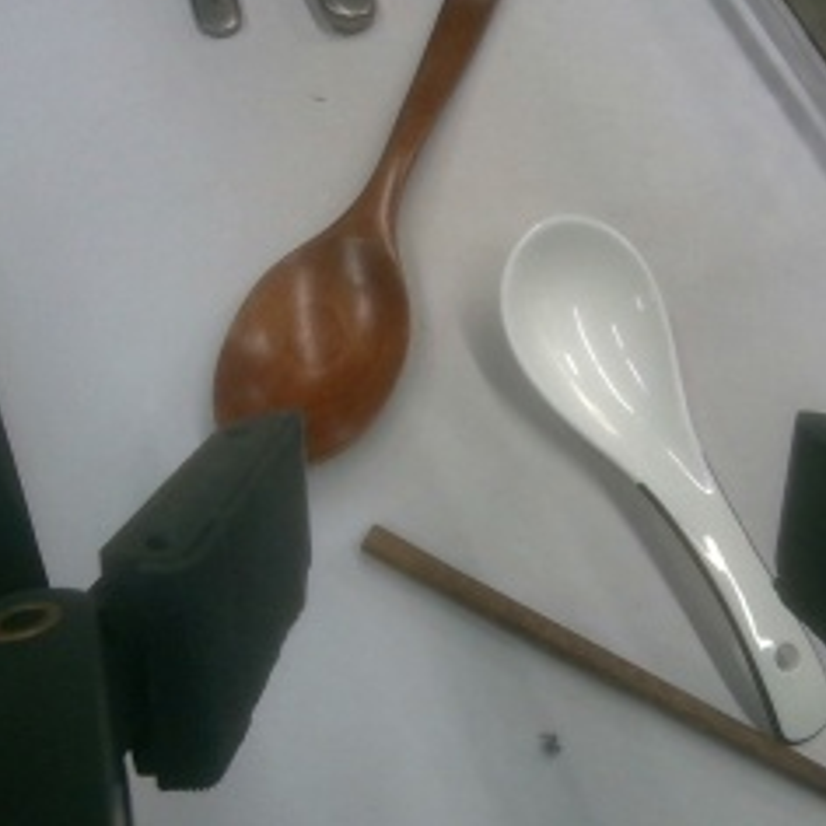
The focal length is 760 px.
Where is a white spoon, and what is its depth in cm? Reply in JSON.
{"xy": [586, 327], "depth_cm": 18.9}
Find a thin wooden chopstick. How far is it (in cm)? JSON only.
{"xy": [386, 544], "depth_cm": 17.3}
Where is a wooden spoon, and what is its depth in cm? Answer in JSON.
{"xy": [313, 351], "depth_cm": 17.1}
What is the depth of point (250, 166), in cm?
20.8
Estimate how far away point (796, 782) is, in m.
0.17
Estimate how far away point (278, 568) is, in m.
0.09
